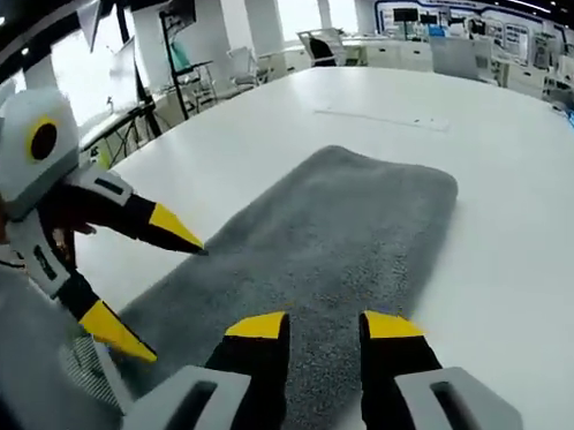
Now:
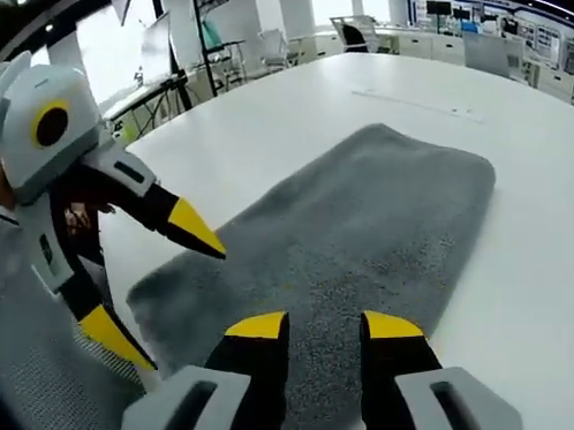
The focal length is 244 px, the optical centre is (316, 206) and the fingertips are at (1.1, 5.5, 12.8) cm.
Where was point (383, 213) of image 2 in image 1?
[342, 236]
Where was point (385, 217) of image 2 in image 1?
[345, 239]
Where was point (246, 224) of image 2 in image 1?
[206, 257]
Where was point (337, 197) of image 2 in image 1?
[293, 225]
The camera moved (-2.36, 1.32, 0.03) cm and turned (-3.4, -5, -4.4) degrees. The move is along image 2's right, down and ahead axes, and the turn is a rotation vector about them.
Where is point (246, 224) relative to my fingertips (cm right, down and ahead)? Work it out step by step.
Same point in image 1: (206, 257)
Lens distortion: too large to triangulate
Estimated depth ≈ 21.6 cm
Right of the camera ≈ -6.5 cm
Down from the camera ≈ 1.6 cm
Offset = (right, down, depth) - fingertips = (-6.5, 1.6, 21.6) - (1.1, 5.5, 12.8) = (-7.6, -3.9, 8.8) cm
Between the fingers? no
